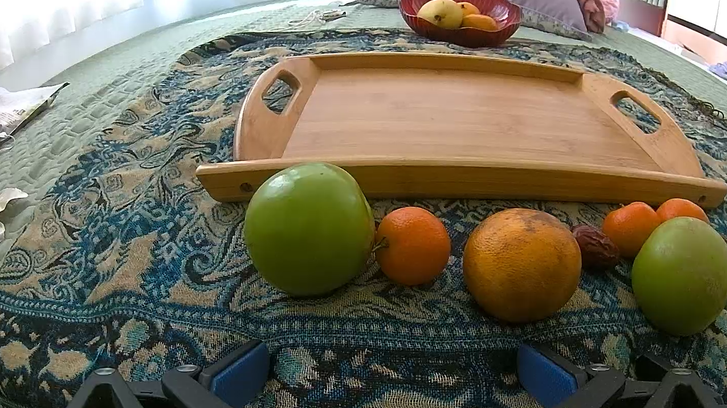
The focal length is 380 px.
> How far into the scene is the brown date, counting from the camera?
The distance from the camera to the brown date is 16.8 cm.
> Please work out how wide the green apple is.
Side to side, the width of the green apple is about 5.2 cm.
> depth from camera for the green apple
From the viewpoint of this photo, the green apple is 13.9 cm away.
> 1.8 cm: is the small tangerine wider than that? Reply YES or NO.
YES.
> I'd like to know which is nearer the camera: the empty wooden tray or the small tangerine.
Between the empty wooden tray and the small tangerine, the lens is nearest to the small tangerine.
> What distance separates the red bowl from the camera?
In this image, the depth of the red bowl is roughly 53.2 cm.
